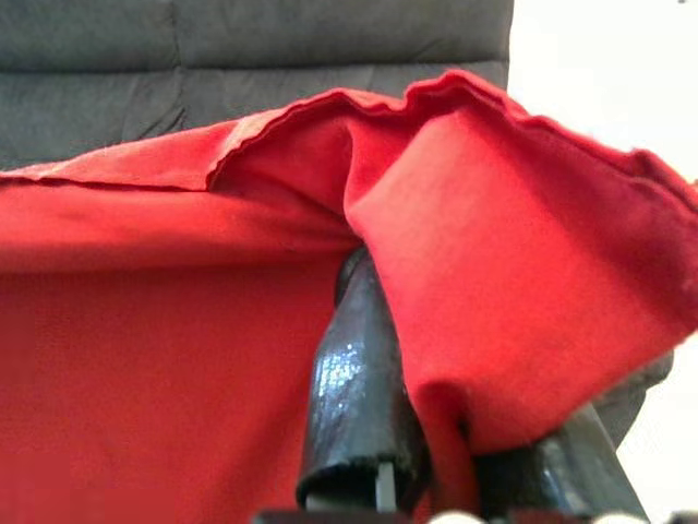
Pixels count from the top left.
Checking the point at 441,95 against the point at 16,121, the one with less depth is the point at 441,95.
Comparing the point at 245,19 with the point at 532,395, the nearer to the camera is the point at 532,395.
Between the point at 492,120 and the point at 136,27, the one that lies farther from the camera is the point at 136,27.
